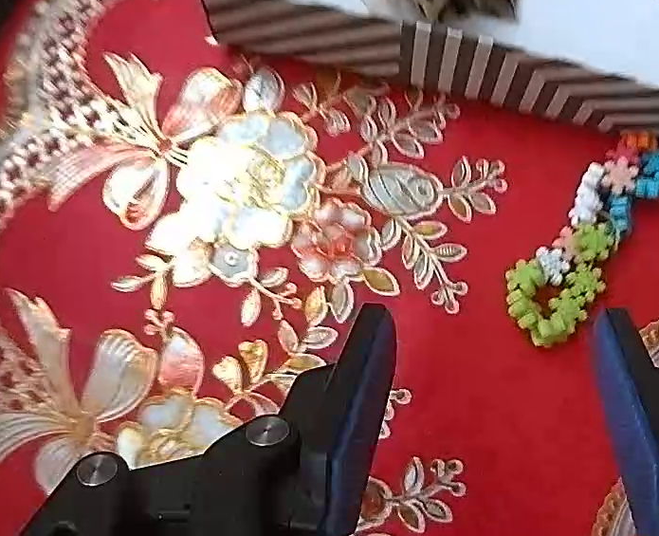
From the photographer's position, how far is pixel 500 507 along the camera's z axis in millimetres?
167

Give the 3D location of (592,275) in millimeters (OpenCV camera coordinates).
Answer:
(85, 4, 178)

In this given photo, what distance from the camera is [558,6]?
0.711 feet

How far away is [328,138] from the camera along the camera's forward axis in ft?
0.683

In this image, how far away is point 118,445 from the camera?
184 mm

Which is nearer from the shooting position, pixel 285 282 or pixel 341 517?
pixel 341 517

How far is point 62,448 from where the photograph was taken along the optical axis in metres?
0.185

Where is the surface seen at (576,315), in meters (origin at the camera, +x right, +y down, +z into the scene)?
(0.078, 0.017, 0.176)

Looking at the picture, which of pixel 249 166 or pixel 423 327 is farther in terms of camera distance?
pixel 249 166

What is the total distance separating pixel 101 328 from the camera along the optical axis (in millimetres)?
195

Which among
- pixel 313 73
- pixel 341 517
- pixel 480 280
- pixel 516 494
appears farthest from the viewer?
pixel 313 73

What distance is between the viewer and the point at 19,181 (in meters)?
0.215

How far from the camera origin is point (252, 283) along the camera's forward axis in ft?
0.640

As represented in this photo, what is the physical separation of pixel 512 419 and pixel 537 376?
0.016 m

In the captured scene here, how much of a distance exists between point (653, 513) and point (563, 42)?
200mm

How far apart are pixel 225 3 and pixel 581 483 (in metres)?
0.202

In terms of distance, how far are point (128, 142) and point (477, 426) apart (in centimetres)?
16.1

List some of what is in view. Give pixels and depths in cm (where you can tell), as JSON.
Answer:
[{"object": "striped tray", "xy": [558, 99], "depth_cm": 18.5}, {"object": "flower-bead bracelet", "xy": [577, 263]}]
